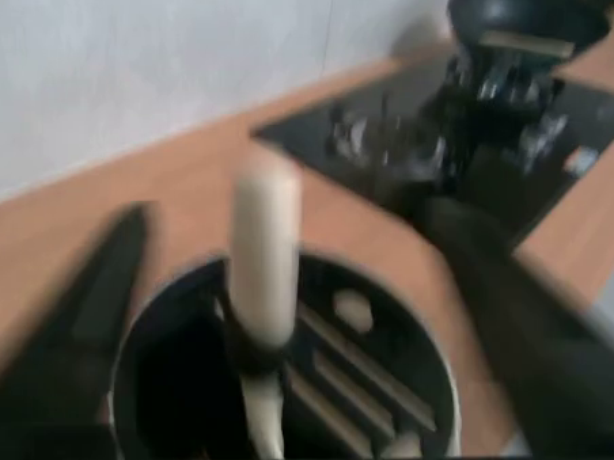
Is the distance from the camera to pixel [408, 198] greater than the distance to pixel [258, 137]?
no

camera distance: pixel [550, 162] less than pixel [6, 125]?
no

From the camera, how far is pixel [395, 277]? Reply in plain English.
Pixel [395, 277] sits 21.3 inches from the camera.

What depth does the camera see pixel [592, 196] at? Reply in plain English.
The picture puts pixel [592, 196] at a depth of 28.1 inches.

